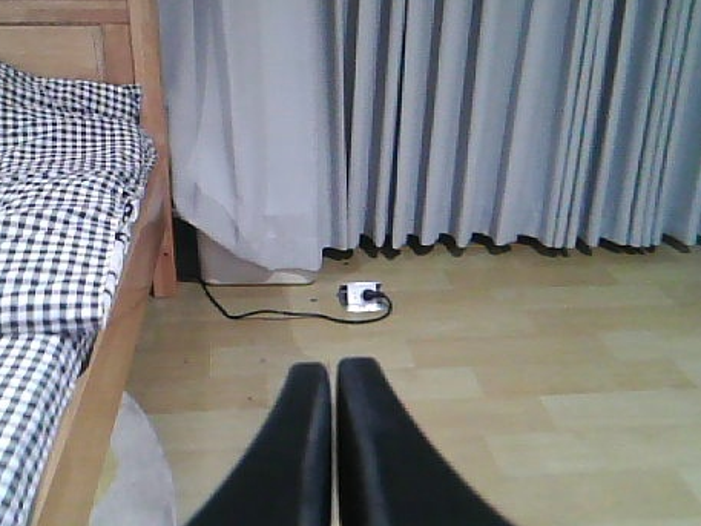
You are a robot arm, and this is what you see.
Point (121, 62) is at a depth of 1.79 meters.
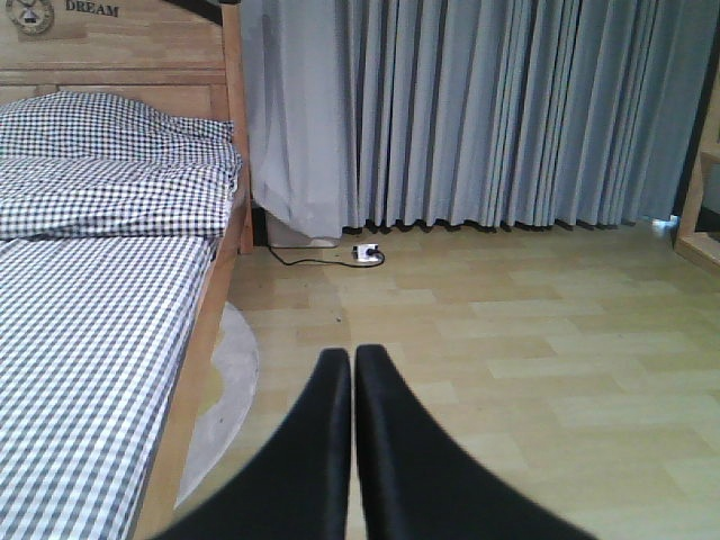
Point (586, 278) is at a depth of 2.20 meters.
